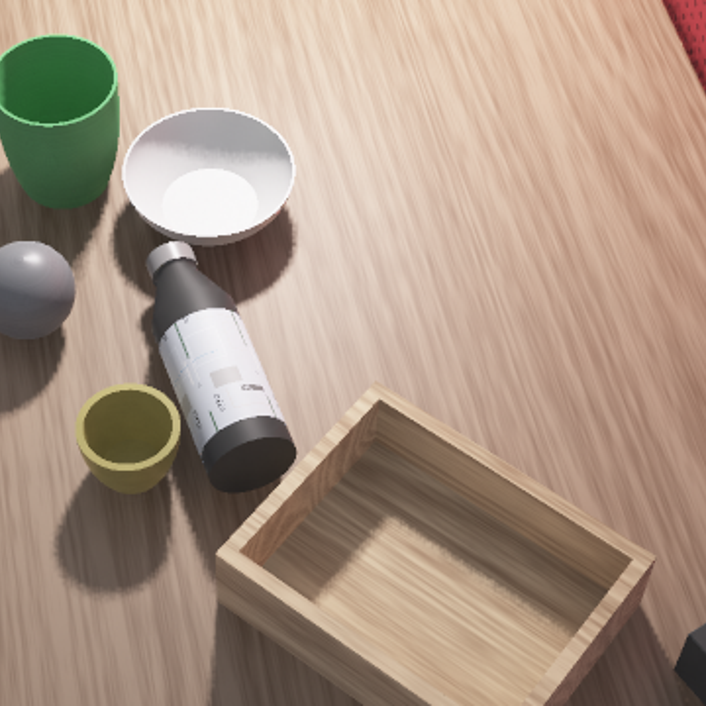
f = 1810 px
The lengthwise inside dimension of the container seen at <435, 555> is 0.167 m.
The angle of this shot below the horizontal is 54°.
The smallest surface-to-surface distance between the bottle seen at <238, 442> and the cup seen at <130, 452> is 0.007 m.
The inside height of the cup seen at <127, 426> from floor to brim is 0.038 m.
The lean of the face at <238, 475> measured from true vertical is 0°.
